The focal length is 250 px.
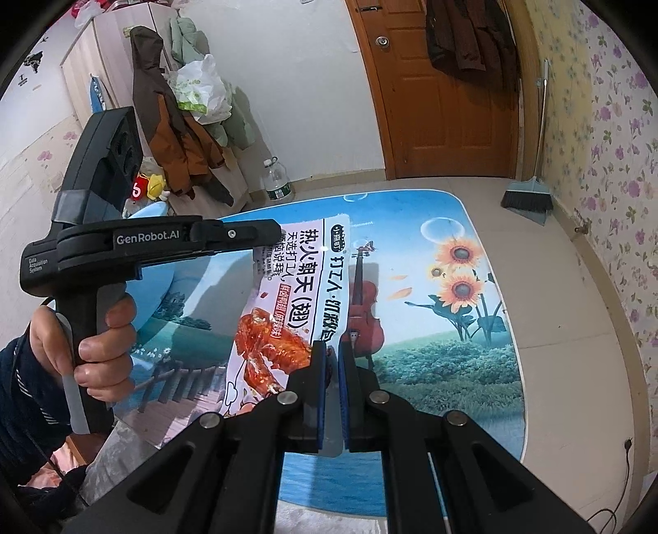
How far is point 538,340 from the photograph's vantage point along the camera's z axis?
1.982 feet

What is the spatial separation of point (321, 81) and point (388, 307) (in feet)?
4.83

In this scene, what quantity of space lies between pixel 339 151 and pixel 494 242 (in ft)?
3.48

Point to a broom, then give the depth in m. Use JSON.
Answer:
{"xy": [528, 197], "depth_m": 0.944}

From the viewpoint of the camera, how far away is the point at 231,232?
149mm

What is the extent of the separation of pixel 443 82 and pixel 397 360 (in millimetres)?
1514

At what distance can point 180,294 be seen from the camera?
11.16 inches

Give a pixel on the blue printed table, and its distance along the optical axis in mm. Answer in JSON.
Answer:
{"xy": [452, 362], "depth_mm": 151}

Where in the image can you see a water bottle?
(275,180)

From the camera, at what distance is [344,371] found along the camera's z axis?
97mm

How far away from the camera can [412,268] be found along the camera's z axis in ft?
0.72

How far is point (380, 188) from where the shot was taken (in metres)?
1.46

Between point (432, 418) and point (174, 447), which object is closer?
point (174, 447)

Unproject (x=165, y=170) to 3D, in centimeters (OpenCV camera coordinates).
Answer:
(-75.2, -51.1, 88.8)

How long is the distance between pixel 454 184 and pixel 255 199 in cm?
139.8

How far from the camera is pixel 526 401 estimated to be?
0.11 metres

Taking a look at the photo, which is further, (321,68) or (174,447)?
(321,68)

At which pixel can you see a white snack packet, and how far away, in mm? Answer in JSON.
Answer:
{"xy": [296, 304], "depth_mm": 153}

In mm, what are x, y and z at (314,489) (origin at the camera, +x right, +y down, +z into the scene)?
(-9, 124, 112)

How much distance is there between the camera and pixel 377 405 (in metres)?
0.07

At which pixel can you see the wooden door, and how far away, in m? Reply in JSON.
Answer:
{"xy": [435, 90], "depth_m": 1.002}

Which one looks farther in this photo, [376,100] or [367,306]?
[376,100]
